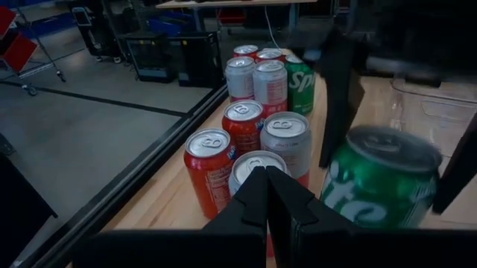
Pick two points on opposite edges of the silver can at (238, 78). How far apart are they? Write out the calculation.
Actual span ≈ 5.3 cm
Edges: (226, 78), (253, 78)
Apparent span = 253 - 226 = 27 px
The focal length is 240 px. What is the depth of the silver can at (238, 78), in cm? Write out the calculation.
Distance from the camera = focal length * actual span / apparent span = 240 * 5.3 / 27 = 47.1 cm
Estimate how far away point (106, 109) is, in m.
2.53
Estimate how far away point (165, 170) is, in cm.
43.3
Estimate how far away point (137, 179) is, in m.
0.40
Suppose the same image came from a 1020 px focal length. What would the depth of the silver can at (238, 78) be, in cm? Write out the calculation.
Distance from the camera = focal length * actual span / apparent span = 1020 * 5.3 / 27 = 200.2 cm
